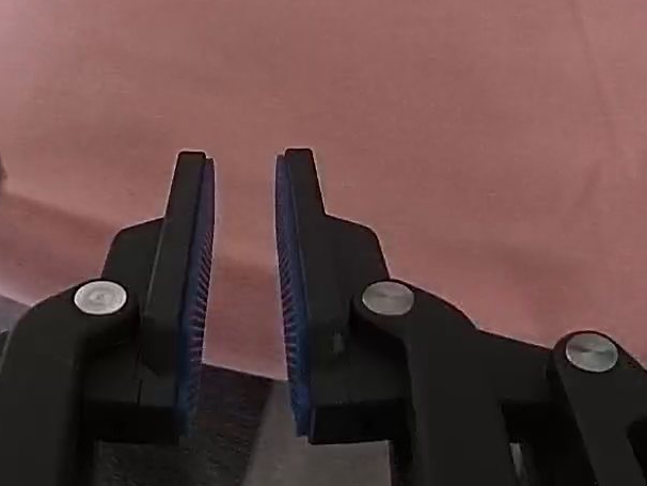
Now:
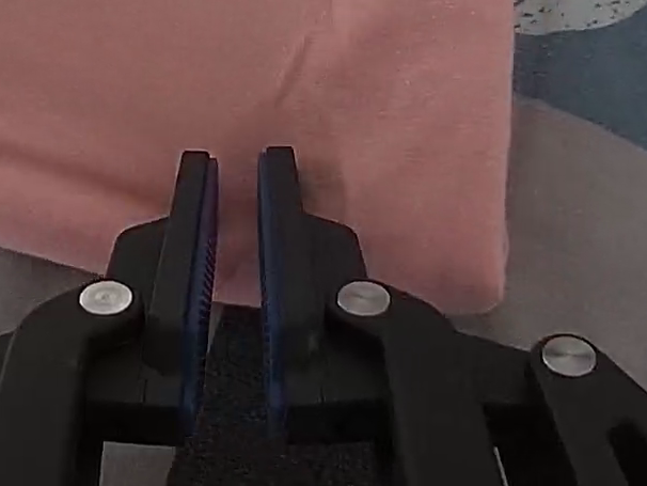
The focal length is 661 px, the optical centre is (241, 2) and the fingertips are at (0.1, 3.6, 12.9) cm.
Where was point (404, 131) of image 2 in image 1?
out of view
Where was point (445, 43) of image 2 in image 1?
out of view
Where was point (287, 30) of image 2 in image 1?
[570, 156]
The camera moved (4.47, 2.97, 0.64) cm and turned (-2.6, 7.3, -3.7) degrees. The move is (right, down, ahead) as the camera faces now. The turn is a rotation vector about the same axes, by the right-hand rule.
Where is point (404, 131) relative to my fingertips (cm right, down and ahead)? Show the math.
Match in image 1: out of view, so can't triangulate
Estimated depth ~ 11.5 cm
Right of the camera = (x - centre x) * depth / focal length = (404 - 241) * 11.5 / 661 = 2.8 cm
Down from the camera = (y - centre y) * depth / focal length = (131 - 2) * 11.5 / 661 = 2.2 cm
From the fingertips = (right, down, depth) - fingertips = (2.8, 2.2, 11.5) - (0.1, 3.6, 12.9) = (2.7, -1.4, -1.4) cm
Between the fingers? maybe
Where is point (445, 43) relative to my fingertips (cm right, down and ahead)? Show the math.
Match in image 1: out of view, so can't triangulate
Estimated depth ~ 12.0 cm
Right of the camera = (x - centre x) * depth / focal length = (445 - 241) * 12.0 / 661 = 3.7 cm
Down from the camera = (y - centre y) * depth / focal length = (43 - 2) * 12.0 / 661 = 0.7 cm
From the fingertips = (right, down, depth) - fingertips = (3.7, 0.7, 12.0) - (0.1, 3.6, 12.9) = (3.6, -2.9, -0.9) cm
Between the fingers? no
